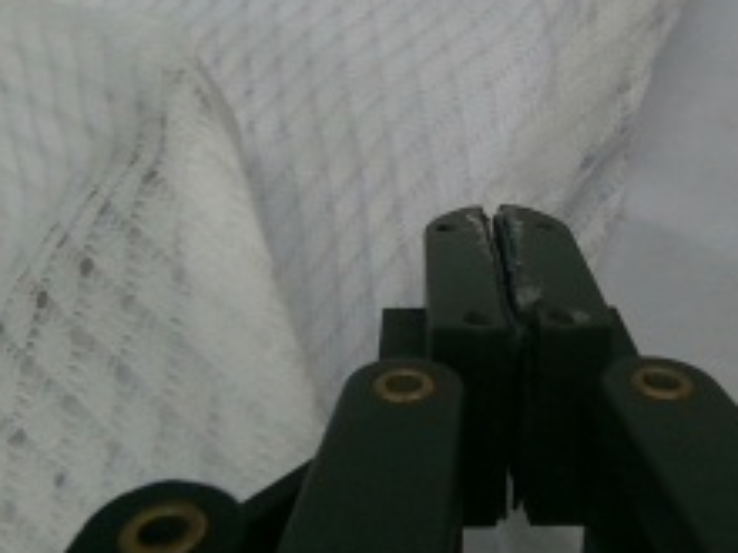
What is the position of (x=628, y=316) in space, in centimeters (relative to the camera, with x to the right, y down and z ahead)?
(4.0, 0.6, 10.8)

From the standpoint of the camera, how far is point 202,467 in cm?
10.5

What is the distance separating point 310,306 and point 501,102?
45mm

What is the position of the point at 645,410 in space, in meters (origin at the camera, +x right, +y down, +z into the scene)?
(0.025, 0.012, 0.065)

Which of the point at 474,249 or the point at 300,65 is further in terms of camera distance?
the point at 300,65

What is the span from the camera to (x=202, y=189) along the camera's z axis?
13.0cm

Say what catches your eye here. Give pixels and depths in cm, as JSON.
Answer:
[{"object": "cloth", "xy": [75, 182], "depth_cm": 14.1}]

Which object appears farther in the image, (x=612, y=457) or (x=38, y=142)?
(x=38, y=142)

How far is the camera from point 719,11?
0.12m

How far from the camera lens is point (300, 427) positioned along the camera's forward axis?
10.4 centimetres

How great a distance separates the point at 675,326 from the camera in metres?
0.10

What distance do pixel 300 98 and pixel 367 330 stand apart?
5.1cm

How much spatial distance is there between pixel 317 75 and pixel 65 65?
0.06 meters

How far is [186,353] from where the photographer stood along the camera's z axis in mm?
114

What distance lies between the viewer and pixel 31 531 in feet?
0.35

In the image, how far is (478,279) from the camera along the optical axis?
84mm

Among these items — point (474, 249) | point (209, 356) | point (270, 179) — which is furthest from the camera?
point (270, 179)

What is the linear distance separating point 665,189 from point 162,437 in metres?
0.09
